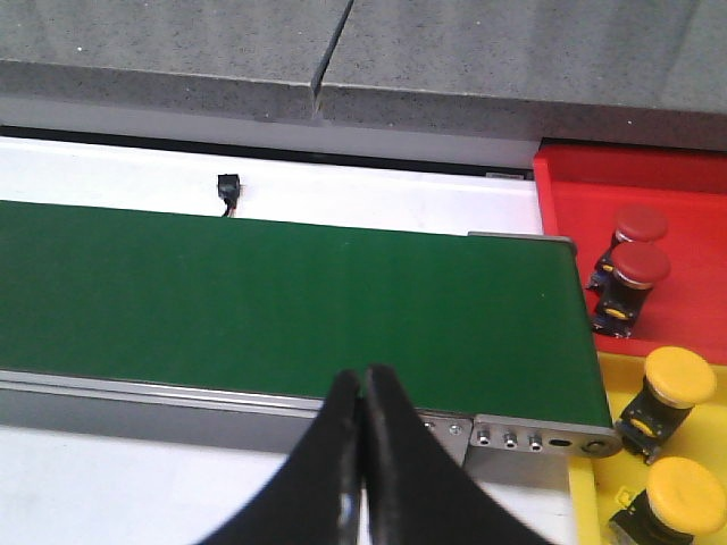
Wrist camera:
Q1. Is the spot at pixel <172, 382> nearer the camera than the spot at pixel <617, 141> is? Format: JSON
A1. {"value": true}

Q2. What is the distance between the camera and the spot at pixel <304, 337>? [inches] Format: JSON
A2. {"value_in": 13.8}

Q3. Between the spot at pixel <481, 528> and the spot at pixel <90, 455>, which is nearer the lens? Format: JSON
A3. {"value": "spot at pixel <481, 528>"}

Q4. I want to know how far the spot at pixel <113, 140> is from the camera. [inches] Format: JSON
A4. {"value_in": 24.5}

